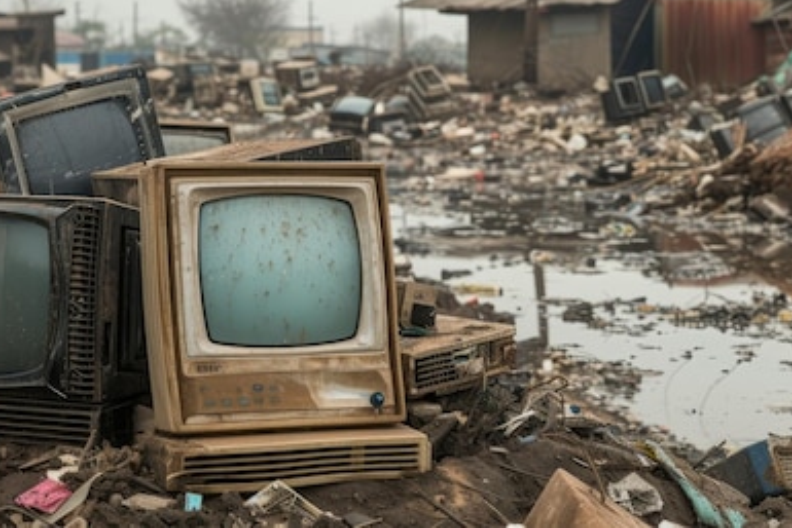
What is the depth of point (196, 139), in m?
6.953
